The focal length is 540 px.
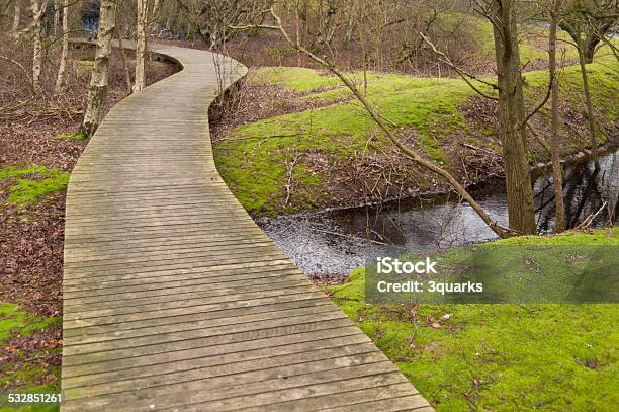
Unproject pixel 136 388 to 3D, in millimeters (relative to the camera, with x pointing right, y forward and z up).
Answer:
(-1794, 5633, -1883)

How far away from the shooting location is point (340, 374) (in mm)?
5988

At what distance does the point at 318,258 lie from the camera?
43.9 feet

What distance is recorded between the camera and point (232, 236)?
32.3 ft

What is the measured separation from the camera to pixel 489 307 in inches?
329

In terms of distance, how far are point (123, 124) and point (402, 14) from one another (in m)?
27.2

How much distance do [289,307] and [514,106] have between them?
24.8 ft

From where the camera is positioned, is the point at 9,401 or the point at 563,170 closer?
the point at 9,401

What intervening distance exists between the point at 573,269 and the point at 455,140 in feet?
41.7

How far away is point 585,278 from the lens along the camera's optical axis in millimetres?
8883

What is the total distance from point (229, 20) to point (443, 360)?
35.9 m

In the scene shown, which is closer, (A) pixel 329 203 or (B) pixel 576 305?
(B) pixel 576 305

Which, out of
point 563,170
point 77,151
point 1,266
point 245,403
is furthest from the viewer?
point 563,170

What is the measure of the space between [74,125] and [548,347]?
58.9 ft

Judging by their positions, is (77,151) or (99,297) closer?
(99,297)

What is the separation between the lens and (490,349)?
7336 millimetres

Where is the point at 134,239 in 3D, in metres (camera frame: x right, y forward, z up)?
(-3.04, 9.45, -0.58)

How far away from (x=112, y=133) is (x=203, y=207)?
6159 mm

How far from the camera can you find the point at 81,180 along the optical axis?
12.2 meters

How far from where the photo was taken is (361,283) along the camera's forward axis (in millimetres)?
9938

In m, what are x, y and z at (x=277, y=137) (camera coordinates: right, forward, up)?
(-1.17, 20.03, 2.53)

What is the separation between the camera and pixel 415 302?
8.74 m

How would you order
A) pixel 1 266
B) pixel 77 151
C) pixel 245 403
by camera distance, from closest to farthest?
pixel 245 403 < pixel 1 266 < pixel 77 151
